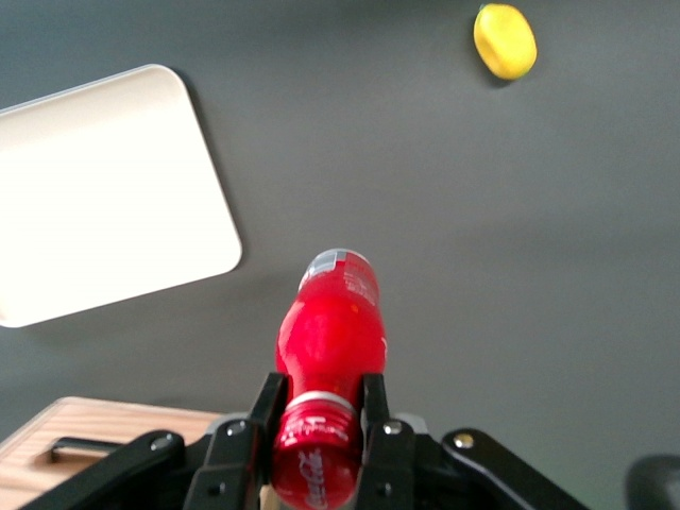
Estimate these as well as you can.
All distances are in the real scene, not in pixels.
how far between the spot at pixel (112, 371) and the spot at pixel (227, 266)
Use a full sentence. From the spot at pixel (112, 371) to the spot at pixel (227, 266) it is 0.241 metres.
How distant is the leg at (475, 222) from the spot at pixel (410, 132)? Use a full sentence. I don't see the leg anywhere in the frame.
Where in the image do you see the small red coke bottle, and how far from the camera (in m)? (330, 337), 0.151 metres
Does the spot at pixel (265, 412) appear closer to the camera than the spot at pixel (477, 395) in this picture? Yes.
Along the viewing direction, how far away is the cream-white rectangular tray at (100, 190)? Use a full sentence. Relative to the camera, the cream-white rectangular tray at (100, 190) sits at a depth of 0.514 metres.
